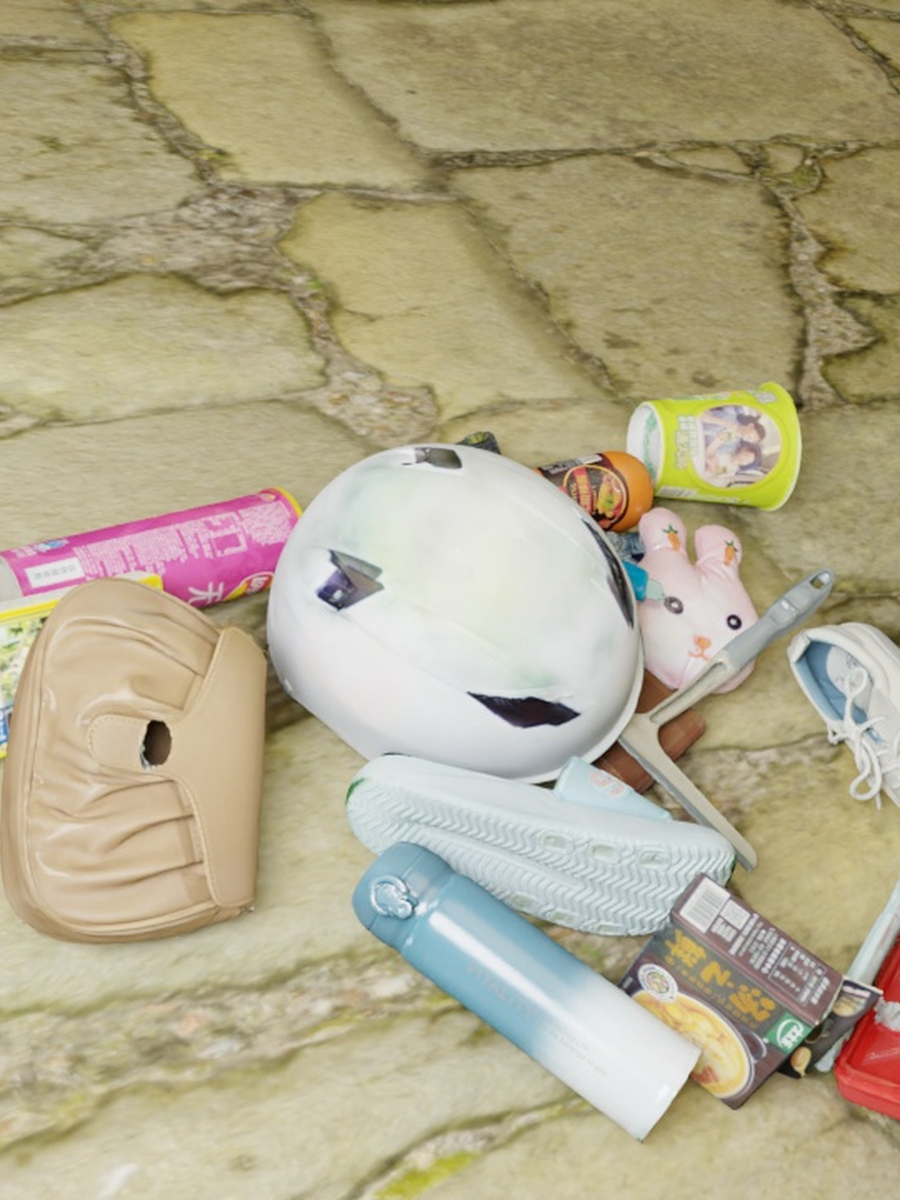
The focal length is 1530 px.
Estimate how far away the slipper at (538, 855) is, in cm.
96.4
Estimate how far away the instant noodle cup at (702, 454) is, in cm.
131.4
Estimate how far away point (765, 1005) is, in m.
0.885
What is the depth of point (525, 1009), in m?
0.864
